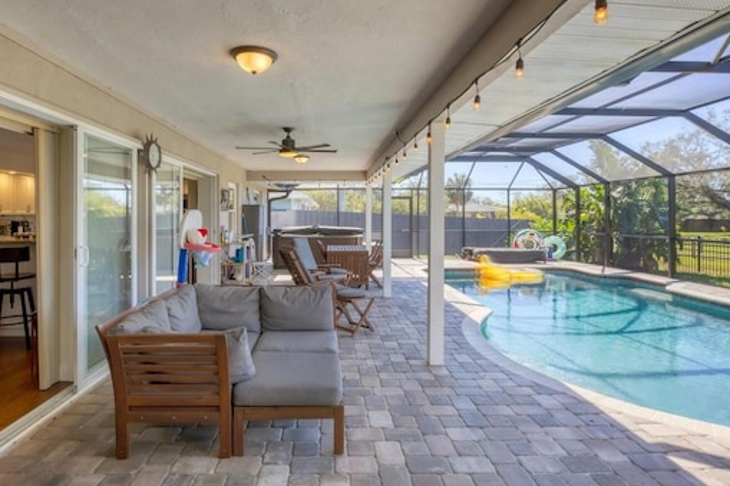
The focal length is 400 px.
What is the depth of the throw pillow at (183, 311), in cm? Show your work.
Edges: (184, 284), (192, 332)
True size ~ 36.9 cm
Size in pixels = sqrt((192 - 184)**2 + (332 - 284)**2) = 49 px
Depth = focal length * true size / size in pixels = 400 * 36.9 / 49 = 301.2 cm
